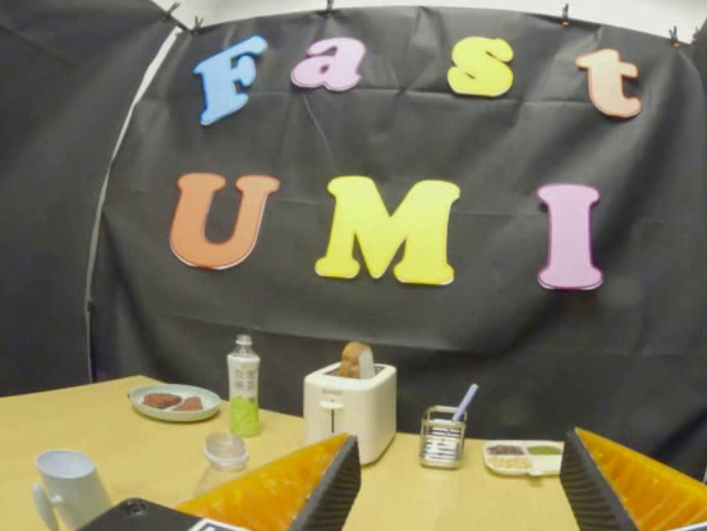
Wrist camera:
From this vantage point, how far off is the pale green plate at <175, 402>? Report lengths in millimetres. Roughly is fine. Tell me briefly.
The depth is 804 mm.

What is the direct line distance between the pale green plate at <175, 402> and the metal rack at <442, 435>? Report lengths in millimetres. Roughly is fine. Tell me briefly.
The distance is about 577 mm.

dist the small food tray at <523, 458> to the white toaster at <350, 410>? Report lengths in millimetres. Roughly is fine. Tell me briefly.
Straight line: 307 mm.

Tell me the depth offset from pixel <689, 521> to the metal rack at <442, 435>. Report lengths in millimetres. Roughly is fine. Tell me briefly.
The metal rack at <442, 435> is 576 mm farther back.

How far away does the small food tray at <523, 458> sit from the point where this was shot? Report lengths in millimetres. Roughly is fine. Tell me briefly.
The small food tray at <523, 458> sits about 582 mm away.

Where along the depth axis is the white toaster at <350, 410>, counting from the camera? Report lengths in millimetres. Roughly is fine. Tell me briefly.
Roughly 632 mm from the viewpoint.

How far does the camera sit from pixel <587, 65>? Report lengths in millimetres. Roughly is fine. Tell me briefly.
I'd say 927 mm.

how far away is pixel <160, 123> from pixel <687, 7>
Report lengths in millimetres. Roughly is fine. Tell me briefly.
I'd say 2016 mm.

